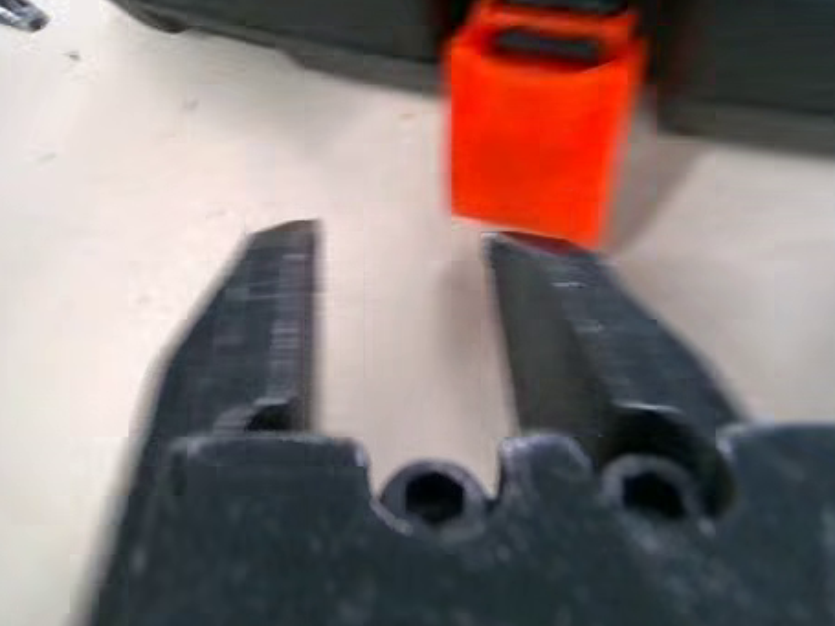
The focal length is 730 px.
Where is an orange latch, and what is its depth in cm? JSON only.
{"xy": [544, 79], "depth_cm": 11.1}
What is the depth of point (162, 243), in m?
0.159
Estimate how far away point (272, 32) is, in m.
0.143
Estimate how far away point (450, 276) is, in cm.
13.9
